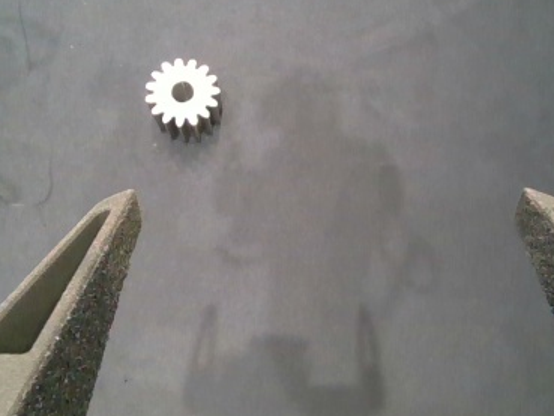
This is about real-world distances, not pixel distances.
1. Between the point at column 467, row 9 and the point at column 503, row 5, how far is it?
1.2 inches.
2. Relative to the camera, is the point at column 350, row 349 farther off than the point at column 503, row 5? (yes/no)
No.
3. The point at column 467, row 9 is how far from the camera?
15.7 inches.
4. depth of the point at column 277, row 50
15.0 inches.
